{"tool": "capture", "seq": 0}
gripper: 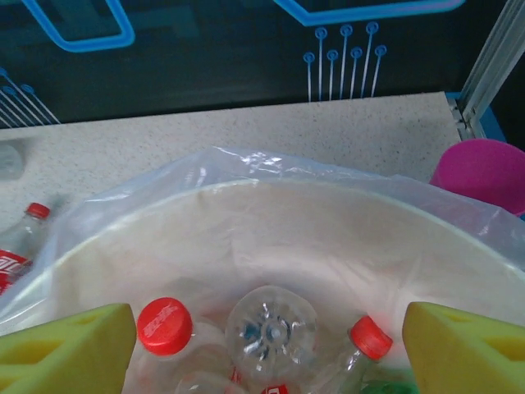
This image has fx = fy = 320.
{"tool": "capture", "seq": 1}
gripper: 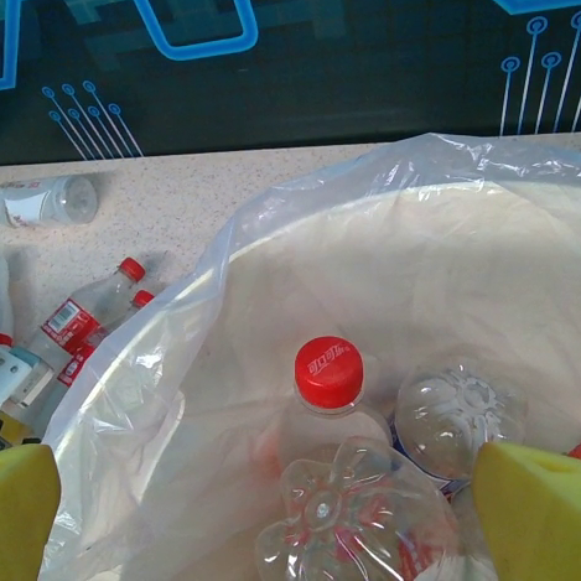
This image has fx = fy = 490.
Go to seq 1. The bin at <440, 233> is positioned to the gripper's right.
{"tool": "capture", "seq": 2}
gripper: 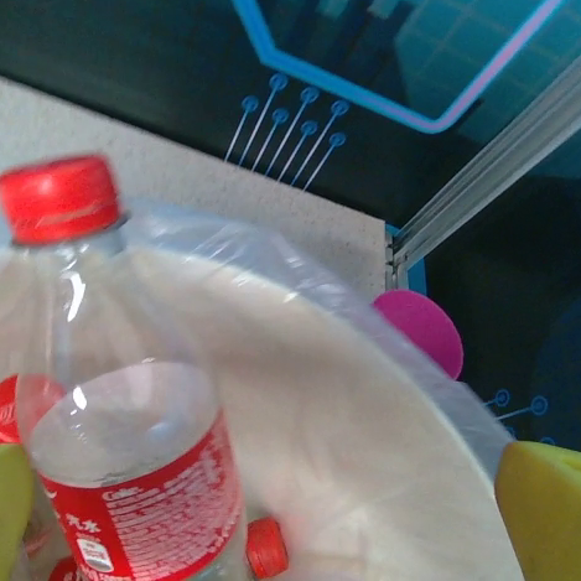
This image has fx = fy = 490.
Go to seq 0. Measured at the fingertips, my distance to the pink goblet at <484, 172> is 0.300 metres.
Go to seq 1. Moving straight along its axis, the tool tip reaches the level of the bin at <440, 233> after 0.108 metres.
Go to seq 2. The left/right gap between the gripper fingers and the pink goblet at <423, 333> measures 0.128 metres to the right.
